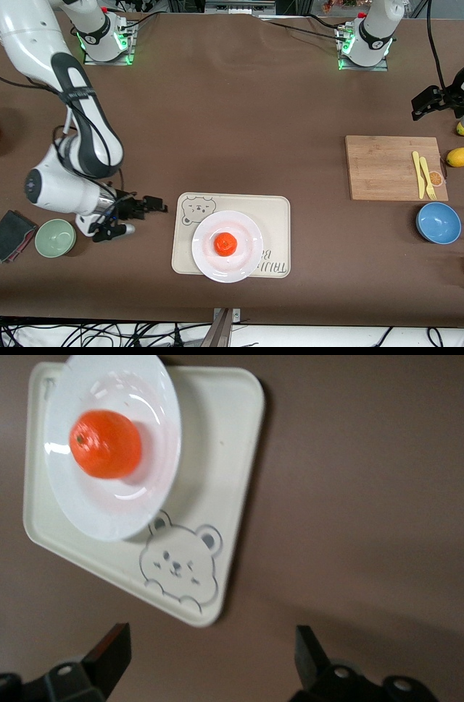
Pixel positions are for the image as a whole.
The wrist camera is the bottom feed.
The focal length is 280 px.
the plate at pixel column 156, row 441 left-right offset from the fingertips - 7.8 cm left
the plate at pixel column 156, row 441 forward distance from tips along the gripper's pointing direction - 18.3 cm
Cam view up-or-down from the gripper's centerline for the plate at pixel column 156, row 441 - Up
